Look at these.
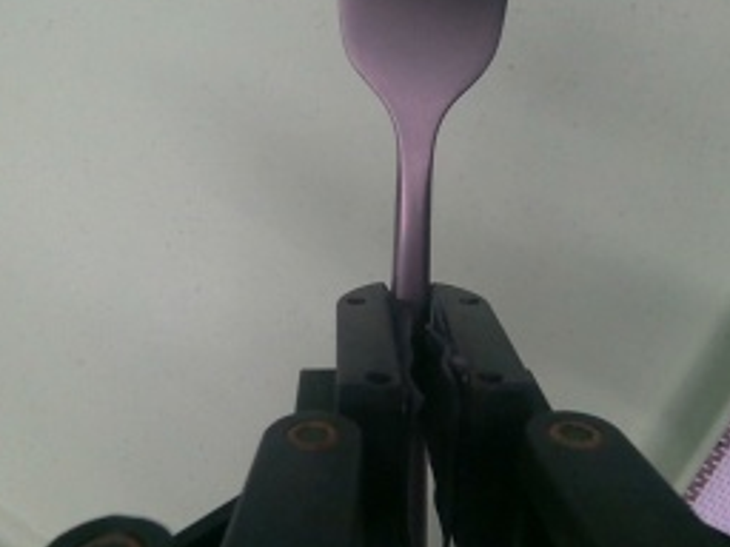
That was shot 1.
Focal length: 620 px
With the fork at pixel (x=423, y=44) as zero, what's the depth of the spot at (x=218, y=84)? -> 8.0 centimetres
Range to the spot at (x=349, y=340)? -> 8.4 centimetres
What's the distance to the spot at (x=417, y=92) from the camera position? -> 9.2 centimetres
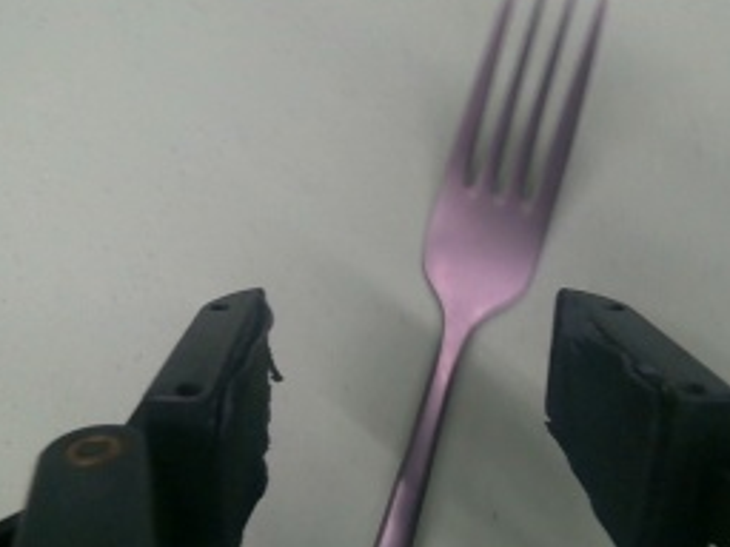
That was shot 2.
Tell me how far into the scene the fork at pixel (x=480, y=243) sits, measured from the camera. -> 13.4 centimetres
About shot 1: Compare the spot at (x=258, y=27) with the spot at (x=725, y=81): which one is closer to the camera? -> The spot at (x=725, y=81)
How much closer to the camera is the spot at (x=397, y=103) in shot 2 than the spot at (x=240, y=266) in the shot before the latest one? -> 2.8 centimetres
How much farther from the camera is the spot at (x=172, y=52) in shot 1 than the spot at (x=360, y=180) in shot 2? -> 3.3 centimetres
